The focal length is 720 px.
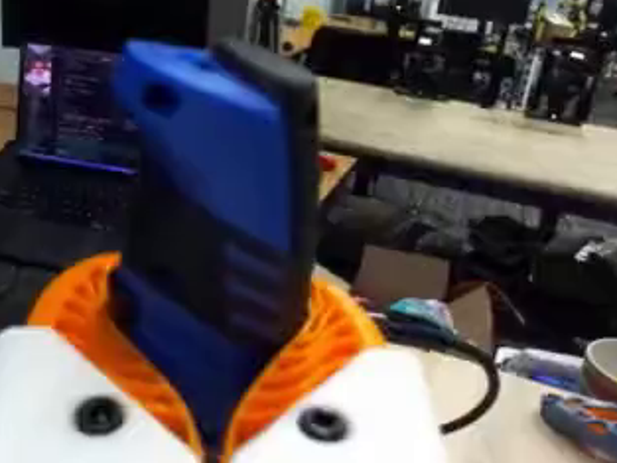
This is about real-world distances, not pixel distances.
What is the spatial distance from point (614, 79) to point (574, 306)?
428.2cm

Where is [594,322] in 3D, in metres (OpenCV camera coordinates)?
(0.977, 0.314, 2.706)

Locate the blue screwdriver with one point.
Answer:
(215, 209)

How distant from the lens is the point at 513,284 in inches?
111.34

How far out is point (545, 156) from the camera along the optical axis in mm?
2435

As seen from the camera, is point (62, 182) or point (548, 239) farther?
point (548, 239)

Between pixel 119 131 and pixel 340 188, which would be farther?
pixel 340 188

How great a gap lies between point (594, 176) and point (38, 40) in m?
1.751

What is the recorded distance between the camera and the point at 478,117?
2.877 meters

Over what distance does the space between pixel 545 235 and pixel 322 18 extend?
2.498m

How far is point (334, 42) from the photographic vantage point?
4370 mm

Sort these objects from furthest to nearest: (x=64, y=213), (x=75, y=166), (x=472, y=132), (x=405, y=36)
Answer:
(x=405, y=36) → (x=472, y=132) → (x=75, y=166) → (x=64, y=213)

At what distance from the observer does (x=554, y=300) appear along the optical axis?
2758mm

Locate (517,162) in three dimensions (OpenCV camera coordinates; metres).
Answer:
(0.628, -0.213, 2.336)

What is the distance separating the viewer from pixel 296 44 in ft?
14.528

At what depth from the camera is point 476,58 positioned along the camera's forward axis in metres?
4.819

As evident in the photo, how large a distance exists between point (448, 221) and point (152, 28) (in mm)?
1775

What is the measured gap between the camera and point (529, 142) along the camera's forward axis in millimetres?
2579
